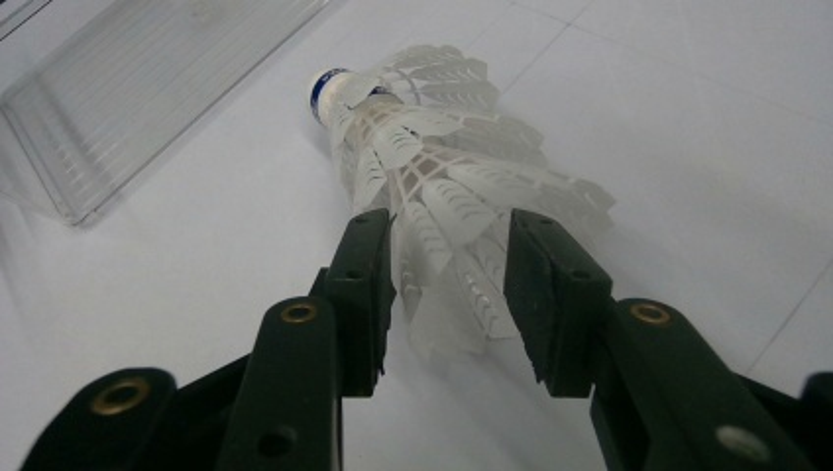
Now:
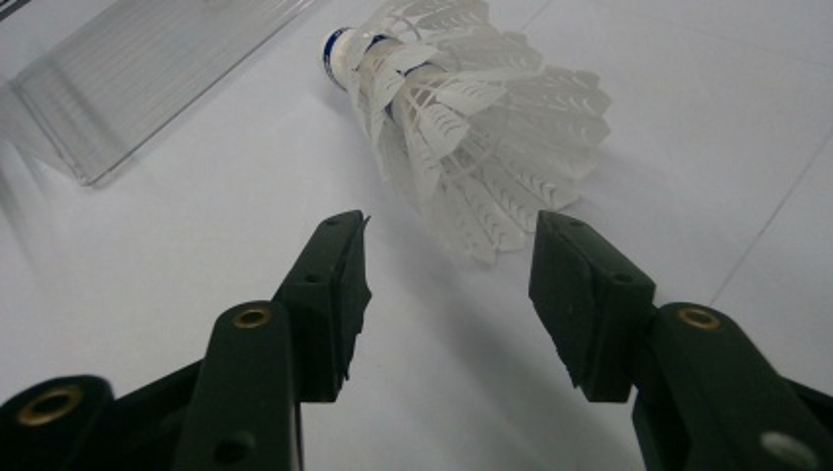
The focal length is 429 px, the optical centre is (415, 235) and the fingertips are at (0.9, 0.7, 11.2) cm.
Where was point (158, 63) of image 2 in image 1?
[145, 86]
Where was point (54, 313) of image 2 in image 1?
[41, 366]
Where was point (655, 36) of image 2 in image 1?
[672, 87]
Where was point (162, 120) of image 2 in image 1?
[148, 154]
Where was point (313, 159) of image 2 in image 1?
[300, 211]
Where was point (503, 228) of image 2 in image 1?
[495, 311]
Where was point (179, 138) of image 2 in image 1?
[165, 176]
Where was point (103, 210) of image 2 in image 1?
[89, 254]
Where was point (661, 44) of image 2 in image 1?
[678, 97]
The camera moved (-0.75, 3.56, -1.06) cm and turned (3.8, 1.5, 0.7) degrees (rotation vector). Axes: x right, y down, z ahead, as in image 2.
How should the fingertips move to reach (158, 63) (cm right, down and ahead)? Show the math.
In image 1: (145, 86)
Lens distortion: small
With the camera's turn undone = (145, 86) rotated by (-3.8, -1.5, -0.7) degrees = (133, 118)
Parallax in y = 118 − 63 = 55 px
Pixels from centre = 118 − 235 = -117 px
Depth = (focal length × move down − pixels from centre × move ahead) / parallax = (429 × 3.56 − (-117) × (-1.06)) / 55 = (1527.24 − 124.02) / 55 = 1403.22 / 55 = 25.5 cm
Right of the camera ≈ -15.5 cm
Down from the camera ≈ -10.4 cm
Offset = (right, down, depth) − fingertips = (-15.5, -10.4, 25.5) − (0.9, 0.7, 11.2) = (-16.4, -11.1, 14.3) cm
Is that point where the fingertips would close? no
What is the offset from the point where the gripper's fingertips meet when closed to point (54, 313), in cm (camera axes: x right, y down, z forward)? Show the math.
In image 1: (41, 366)
Lens distortion: small
With the camera's turn undone = (41, 366) rotated by (-3.8, -1.5, -0.7) degrees = (13, 406)
Parallax in y = 406 − 313 = 93 px
Pixels from centre = 406 − 235 = 171 px
Depth = (focal length × move down − pixels from centre × move ahead) / parallax = (429 × 3.56 − 171 × (-1.06)) / 93 = (1527.24 − (-181.26)) / 93 = 1708.5 / 93 = 18.4 cm
Right of the camera ≈ -15.7 cm
Down from the camera ≈ 3.4 cm
Offset = (right, down, depth) − fingertips = (-15.7, 3.4, 18.4) − (0.9, 0.7, 11.2) = (-16.6, 2.7, 7.2) cm
Is that point where the fingertips would close? no
